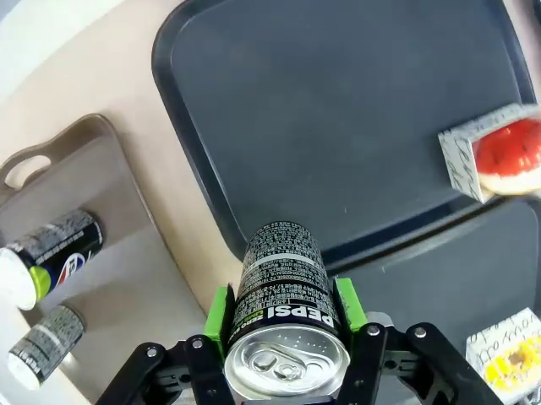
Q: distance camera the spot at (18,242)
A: 17.9cm
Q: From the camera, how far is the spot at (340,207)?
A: 27.0cm
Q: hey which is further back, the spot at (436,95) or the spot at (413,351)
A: The spot at (436,95)
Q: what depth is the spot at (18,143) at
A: 26.8cm
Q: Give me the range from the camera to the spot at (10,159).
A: 23.3cm
